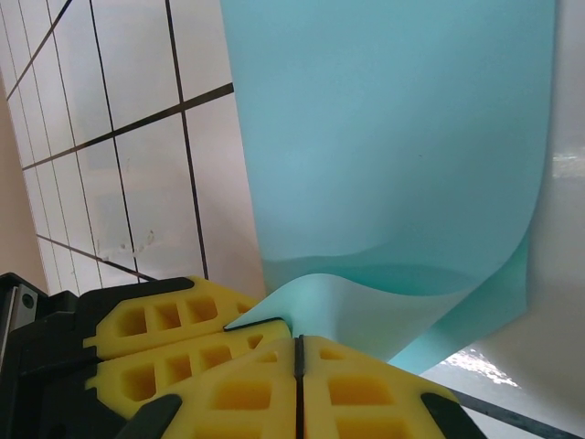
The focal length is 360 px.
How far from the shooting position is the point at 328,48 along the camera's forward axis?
0.354 ft

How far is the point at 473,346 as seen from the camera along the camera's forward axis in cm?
9.3

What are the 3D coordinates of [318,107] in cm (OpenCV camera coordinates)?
(0.8, -3.7, 11.5)

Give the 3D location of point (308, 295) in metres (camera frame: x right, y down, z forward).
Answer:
(0.006, 0.025, 0.126)

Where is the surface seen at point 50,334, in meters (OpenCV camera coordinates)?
(-0.077, 0.035, 0.114)

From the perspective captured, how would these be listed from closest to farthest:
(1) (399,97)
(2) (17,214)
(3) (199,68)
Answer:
(1) (399,97)
(3) (199,68)
(2) (17,214)

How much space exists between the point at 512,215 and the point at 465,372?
4.5 cm

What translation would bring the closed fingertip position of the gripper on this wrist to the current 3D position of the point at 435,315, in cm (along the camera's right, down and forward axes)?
(3.6, -1.0, 0.4)

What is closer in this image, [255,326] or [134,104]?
[255,326]

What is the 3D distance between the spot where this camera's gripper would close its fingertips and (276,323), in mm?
38

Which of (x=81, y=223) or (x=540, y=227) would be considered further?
(x=81, y=223)

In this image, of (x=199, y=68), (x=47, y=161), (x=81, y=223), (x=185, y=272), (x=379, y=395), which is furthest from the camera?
(x=47, y=161)

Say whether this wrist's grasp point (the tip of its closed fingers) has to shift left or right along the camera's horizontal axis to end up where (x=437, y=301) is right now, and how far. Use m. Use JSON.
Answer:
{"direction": "right", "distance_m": 0.037}

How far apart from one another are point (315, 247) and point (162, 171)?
117mm

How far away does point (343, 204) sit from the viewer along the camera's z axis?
0.12 meters

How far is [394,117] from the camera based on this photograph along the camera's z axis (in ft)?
0.32

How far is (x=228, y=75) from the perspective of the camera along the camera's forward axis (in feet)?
0.47

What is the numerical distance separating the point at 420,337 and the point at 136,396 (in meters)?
0.09

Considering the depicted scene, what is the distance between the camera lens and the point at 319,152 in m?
0.12

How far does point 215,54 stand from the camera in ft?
0.49

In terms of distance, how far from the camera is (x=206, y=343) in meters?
0.12

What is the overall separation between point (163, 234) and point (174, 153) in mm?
54

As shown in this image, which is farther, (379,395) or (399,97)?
(399,97)

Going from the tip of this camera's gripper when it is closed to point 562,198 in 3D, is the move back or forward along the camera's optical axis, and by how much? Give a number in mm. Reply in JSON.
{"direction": "back", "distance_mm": 19}

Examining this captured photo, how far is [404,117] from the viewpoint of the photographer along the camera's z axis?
0.10 metres

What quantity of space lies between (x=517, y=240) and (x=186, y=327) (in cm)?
10.2

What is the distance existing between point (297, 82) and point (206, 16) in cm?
6.1
